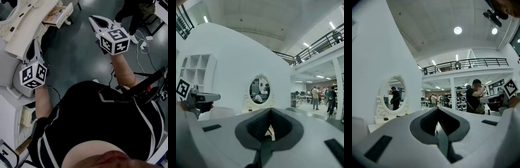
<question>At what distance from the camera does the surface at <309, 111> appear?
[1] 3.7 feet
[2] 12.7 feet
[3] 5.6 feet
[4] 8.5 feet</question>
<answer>4</answer>
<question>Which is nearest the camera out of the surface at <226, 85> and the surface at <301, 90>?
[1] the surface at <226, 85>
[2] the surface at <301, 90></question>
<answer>1</answer>
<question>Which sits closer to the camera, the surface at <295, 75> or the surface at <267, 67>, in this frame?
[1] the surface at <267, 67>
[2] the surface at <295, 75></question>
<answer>1</answer>
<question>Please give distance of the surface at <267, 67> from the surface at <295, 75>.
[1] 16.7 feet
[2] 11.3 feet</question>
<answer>2</answer>
